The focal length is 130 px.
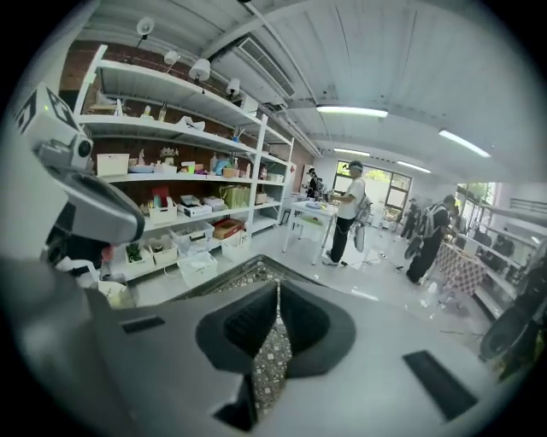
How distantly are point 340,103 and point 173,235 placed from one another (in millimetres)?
3385

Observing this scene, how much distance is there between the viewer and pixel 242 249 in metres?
1.664

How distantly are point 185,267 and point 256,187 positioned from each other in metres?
2.072

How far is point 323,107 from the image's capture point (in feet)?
5.830

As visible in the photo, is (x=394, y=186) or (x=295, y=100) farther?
(x=394, y=186)

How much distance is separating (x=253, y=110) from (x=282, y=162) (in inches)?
42.18

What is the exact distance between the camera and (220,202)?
5.005ft

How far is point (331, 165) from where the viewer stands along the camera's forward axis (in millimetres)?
5063

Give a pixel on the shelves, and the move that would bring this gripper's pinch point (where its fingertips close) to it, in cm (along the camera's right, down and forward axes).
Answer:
(181, 177), offset (-86.8, -41.0, 89.0)

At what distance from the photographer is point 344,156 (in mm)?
4725

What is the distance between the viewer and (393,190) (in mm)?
4086

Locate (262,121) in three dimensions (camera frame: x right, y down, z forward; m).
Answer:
(-0.206, -1.362, 1.590)

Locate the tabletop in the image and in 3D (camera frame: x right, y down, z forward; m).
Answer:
[244, 277], at (-0.148, 0.272, 0.532)

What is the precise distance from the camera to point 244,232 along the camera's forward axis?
2.053m

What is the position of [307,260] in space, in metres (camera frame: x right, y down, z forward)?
(0.460, 0.675, 1.891)

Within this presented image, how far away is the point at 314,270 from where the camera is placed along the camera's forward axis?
1.668 metres

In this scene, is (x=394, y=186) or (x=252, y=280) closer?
(x=252, y=280)

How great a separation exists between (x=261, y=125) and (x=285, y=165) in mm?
998

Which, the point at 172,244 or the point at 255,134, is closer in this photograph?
the point at 172,244
